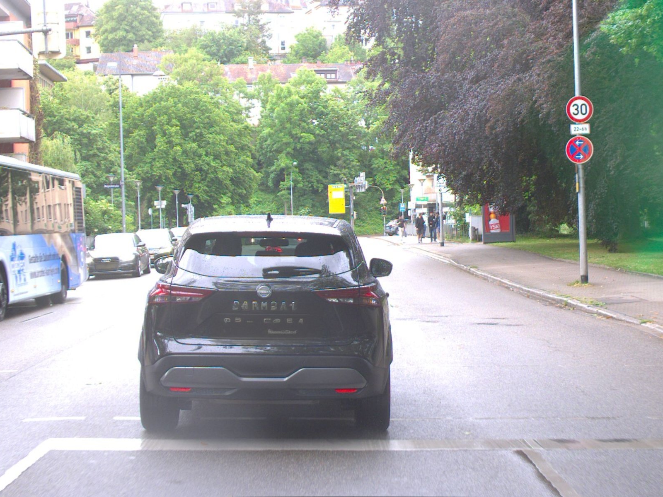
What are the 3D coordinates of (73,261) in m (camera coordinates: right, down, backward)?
(-5.55, 0.27, -30.68)

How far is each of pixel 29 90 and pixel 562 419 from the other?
5117 cm

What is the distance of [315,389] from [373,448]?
666 mm

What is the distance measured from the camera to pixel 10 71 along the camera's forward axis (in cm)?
5938

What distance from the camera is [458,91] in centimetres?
5008

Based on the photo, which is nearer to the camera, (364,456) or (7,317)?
(364,456)

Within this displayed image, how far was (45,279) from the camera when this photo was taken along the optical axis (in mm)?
27542

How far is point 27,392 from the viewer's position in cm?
1335

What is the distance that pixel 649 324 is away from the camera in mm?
20901

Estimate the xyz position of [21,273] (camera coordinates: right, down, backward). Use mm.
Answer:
(-5591, 447, -25685)

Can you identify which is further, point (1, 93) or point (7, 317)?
point (1, 93)

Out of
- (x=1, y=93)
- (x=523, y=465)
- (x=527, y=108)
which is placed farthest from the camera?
(x=1, y=93)

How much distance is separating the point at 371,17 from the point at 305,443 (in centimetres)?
4882

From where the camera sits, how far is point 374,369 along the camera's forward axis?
9.51 metres

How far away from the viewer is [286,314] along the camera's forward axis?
9.49 metres

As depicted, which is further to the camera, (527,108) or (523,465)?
(527,108)

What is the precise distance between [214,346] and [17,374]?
619cm

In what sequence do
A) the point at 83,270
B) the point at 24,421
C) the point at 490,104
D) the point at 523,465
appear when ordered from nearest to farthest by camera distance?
the point at 523,465 < the point at 24,421 < the point at 83,270 < the point at 490,104

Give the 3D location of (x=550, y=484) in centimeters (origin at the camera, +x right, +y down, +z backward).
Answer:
(130, 140, -845)

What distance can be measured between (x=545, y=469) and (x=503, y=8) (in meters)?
34.5

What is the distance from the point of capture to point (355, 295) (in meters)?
9.52

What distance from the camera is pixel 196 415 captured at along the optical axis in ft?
32.4

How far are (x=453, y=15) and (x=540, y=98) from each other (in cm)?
715
